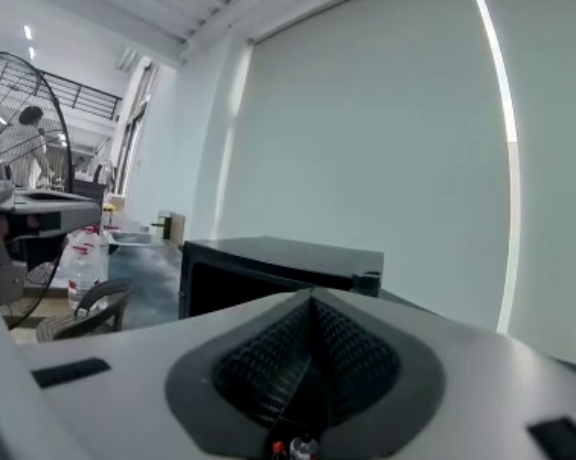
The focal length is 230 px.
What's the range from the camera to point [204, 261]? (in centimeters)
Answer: roughly 46.5 centimeters
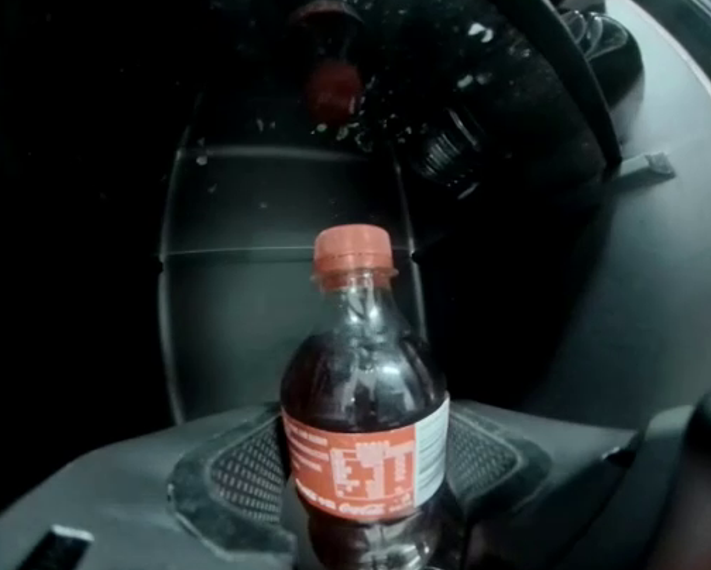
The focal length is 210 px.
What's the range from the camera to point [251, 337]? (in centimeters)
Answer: roughly 20.3 centimeters
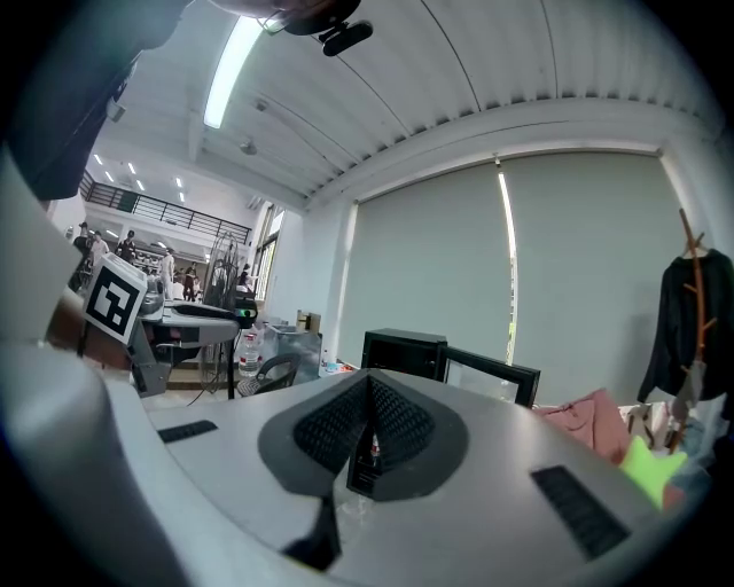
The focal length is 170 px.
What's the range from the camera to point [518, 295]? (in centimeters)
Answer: roughly 106.0 centimeters
